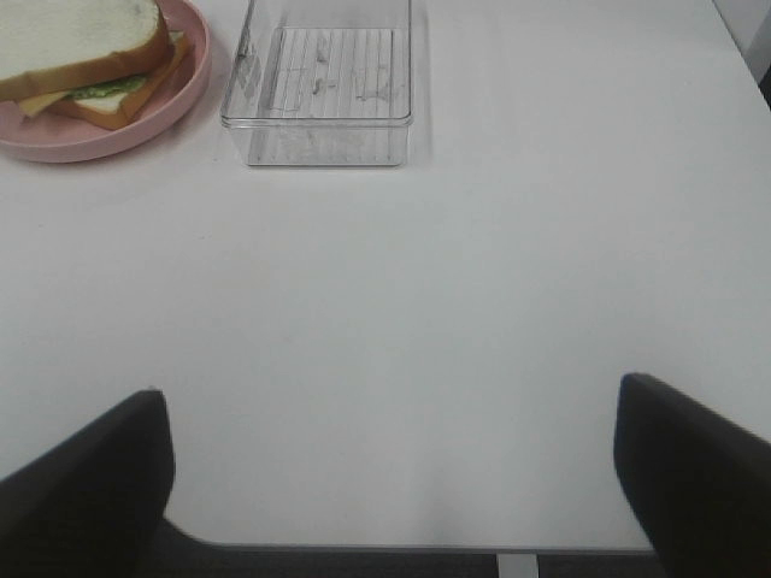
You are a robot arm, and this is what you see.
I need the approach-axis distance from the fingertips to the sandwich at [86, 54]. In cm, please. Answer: approx. 37.3 centimeters
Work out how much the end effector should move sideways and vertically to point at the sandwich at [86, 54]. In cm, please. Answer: 21.0 centimeters left, 5.9 centimeters up
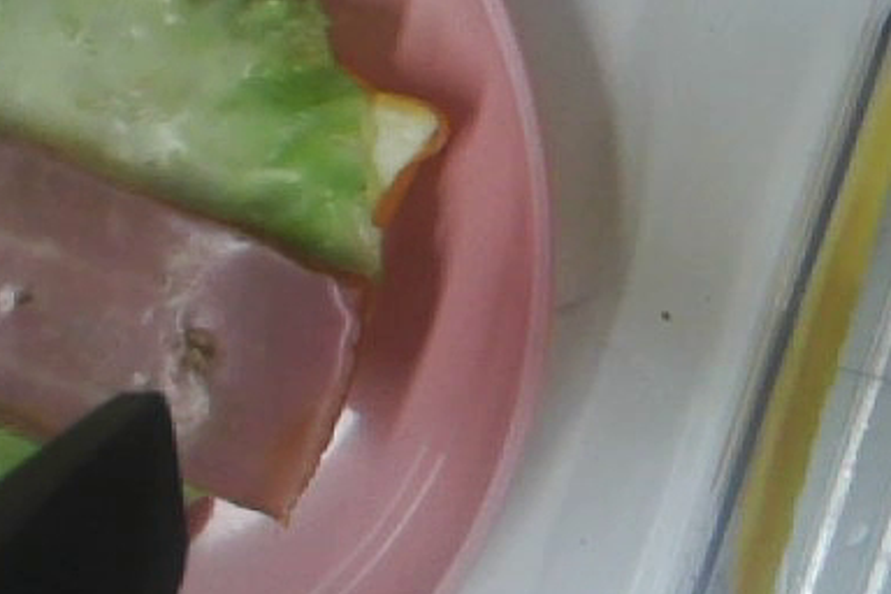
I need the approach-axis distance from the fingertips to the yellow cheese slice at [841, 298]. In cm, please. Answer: approx. 3.8 centimeters
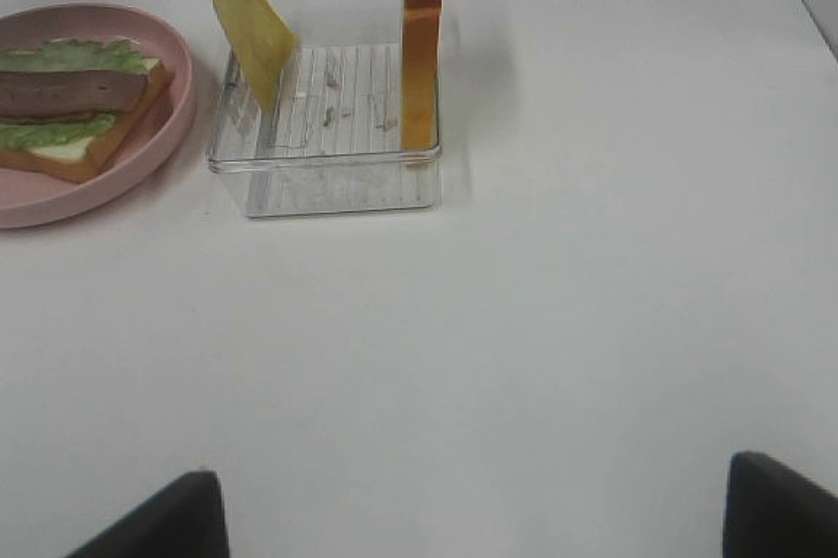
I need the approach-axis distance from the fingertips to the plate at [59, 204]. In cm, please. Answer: approx. 32.5 centimeters
